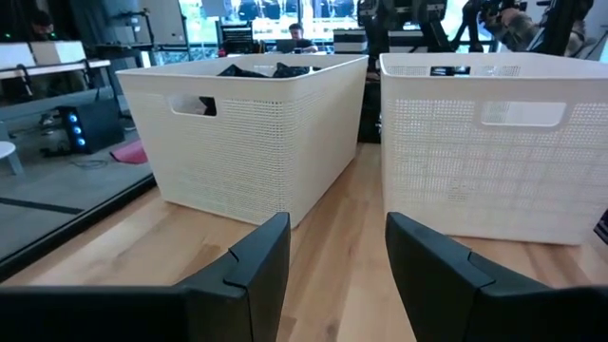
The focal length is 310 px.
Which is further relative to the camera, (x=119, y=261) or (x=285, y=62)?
(x=285, y=62)

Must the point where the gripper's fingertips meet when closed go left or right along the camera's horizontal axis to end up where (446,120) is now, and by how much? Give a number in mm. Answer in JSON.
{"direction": "right", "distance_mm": 149}

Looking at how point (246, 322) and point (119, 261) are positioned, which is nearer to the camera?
point (246, 322)

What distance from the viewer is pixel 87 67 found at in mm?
3079

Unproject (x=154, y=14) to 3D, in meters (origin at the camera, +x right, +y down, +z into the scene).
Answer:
(-2.081, -2.171, 4.155)

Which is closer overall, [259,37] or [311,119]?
[311,119]

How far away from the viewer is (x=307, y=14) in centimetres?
431.0

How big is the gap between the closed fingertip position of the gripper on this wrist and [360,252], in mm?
310

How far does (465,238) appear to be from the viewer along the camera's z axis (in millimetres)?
416

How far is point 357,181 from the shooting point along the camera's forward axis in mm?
590

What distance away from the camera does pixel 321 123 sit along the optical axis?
1.475ft

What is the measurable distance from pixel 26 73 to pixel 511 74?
3.44 meters

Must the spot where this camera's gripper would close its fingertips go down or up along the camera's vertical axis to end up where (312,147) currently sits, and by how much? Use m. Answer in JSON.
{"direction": "up", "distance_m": 0.056}

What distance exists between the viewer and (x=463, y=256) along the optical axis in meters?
0.07

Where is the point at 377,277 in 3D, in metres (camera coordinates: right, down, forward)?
(0.082, 0.121, 0.358)

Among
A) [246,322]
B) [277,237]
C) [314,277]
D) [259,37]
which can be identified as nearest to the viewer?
[246,322]

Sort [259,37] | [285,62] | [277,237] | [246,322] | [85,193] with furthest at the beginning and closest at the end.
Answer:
[259,37]
[85,193]
[285,62]
[277,237]
[246,322]

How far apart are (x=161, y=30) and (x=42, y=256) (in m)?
4.67

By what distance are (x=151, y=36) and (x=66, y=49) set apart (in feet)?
3.44

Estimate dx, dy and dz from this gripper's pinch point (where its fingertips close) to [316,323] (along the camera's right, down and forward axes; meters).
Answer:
(0.000, 0.129, 0.195)

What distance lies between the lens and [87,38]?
338.1 cm

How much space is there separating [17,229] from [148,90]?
221.7cm

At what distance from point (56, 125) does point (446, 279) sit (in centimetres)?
399.9

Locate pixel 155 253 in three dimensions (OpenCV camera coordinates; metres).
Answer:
(-0.203, 0.106, 0.409)

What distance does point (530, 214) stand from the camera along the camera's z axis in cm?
38.3

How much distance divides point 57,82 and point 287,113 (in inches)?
140.20

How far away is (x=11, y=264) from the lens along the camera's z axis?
376 mm
